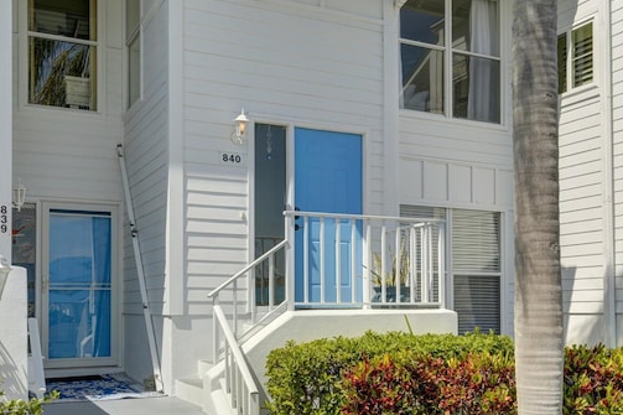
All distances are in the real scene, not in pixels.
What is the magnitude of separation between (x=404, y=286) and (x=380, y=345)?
169cm

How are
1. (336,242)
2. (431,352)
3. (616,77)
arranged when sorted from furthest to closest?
(616,77)
(336,242)
(431,352)

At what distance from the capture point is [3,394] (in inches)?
194

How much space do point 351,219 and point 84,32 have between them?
4.47m

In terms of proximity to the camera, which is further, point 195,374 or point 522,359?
point 195,374

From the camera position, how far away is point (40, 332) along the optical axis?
844 centimetres

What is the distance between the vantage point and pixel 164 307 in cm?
773

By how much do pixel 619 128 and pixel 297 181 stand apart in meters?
3.85

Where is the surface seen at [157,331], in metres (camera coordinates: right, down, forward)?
(-1.67, 1.34, 7.98)

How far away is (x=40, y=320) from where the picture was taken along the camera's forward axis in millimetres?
8461

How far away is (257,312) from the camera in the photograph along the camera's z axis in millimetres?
7899

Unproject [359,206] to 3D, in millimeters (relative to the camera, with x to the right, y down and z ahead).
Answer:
(572, -14, 8737)

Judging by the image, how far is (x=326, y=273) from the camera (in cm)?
797

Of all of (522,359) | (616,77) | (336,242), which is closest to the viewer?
(522,359)

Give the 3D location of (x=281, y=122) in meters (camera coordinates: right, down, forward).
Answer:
(-0.34, -0.97, 8.38)

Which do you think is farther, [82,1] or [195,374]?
[82,1]

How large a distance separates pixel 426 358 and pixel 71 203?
519cm

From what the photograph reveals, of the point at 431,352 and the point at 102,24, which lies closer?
the point at 431,352

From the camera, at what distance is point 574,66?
9501mm

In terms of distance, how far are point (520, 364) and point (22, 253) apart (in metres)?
6.23

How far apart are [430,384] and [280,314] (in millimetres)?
2058

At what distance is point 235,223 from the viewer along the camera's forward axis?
801 centimetres

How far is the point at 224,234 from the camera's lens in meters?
7.95
